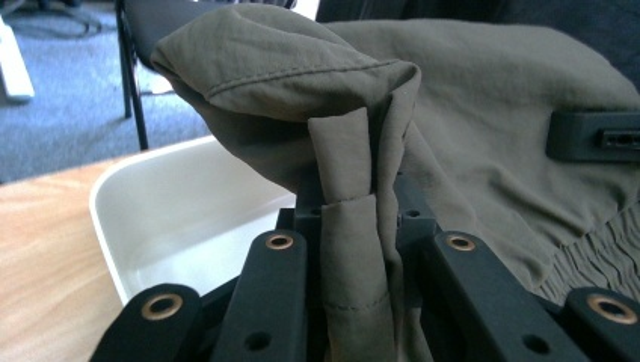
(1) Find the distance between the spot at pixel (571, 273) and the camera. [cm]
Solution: I'd estimate 15.2 centimeters.
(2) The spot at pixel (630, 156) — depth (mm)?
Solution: Approximately 154 millimeters.
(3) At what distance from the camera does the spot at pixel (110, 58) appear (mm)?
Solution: 1452 millimeters, roughly.
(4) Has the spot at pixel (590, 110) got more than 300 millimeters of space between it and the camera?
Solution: no
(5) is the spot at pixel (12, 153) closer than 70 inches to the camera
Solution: yes
